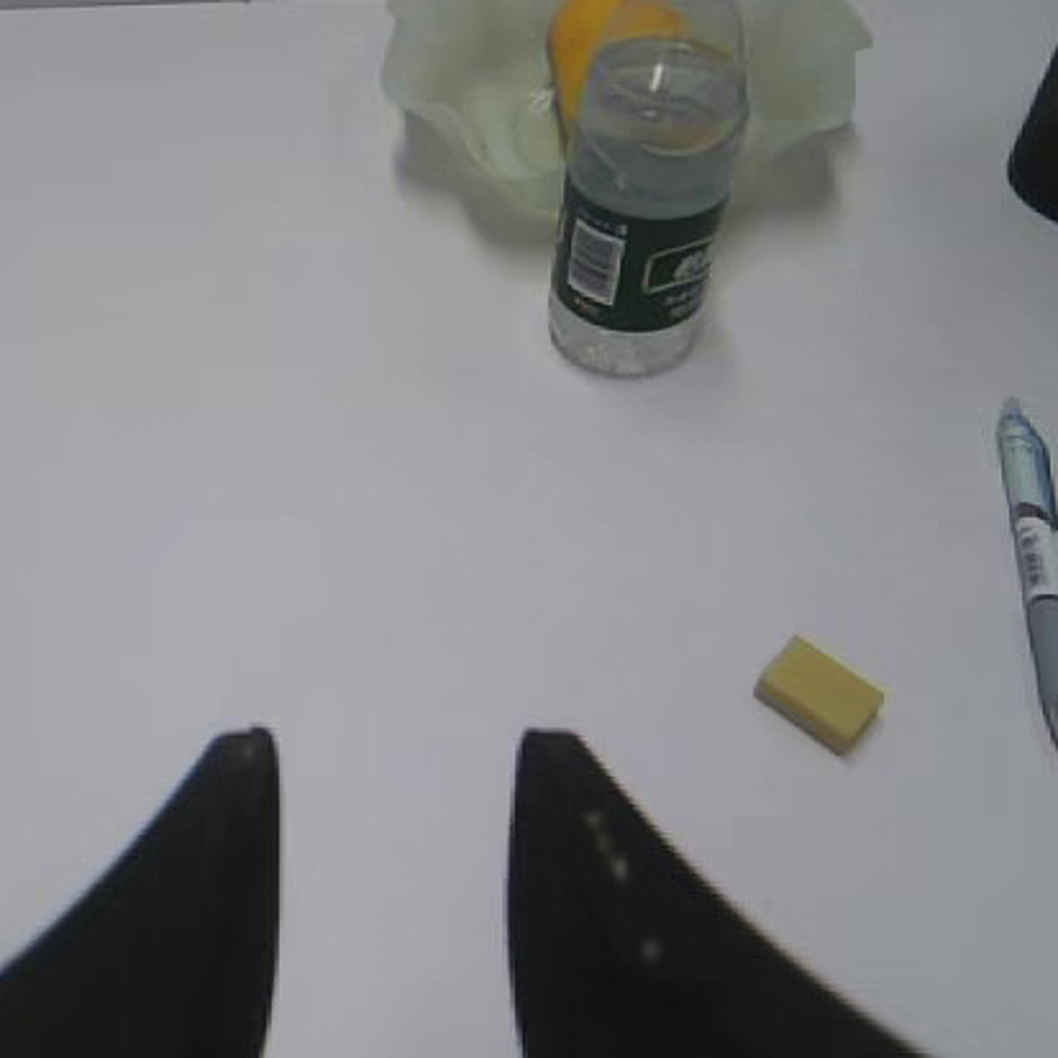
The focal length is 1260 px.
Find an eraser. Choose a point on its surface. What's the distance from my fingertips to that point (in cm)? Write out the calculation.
Where the fingertips would meet: pixel (393, 858), depth: about 12.0 cm
Eraser: pixel (818, 692), depth: about 38.5 cm
Ahead = object depth - fingertip depth = 38.5 - 12.0 = 26.5 cm
Right of the fingertips: about 13.5 cm
Down from the fingertips: about 2.8 cm
Distance = sqrt(ahead^2 + right^2 + down^2) = sqrt(26.5^2 + 13.5^2 + 2.8^2) = 29.9 cm
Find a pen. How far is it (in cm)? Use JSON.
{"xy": [1038, 582], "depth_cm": 41.2}
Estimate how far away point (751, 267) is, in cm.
53.1
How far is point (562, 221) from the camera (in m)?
0.463
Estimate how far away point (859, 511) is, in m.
0.444
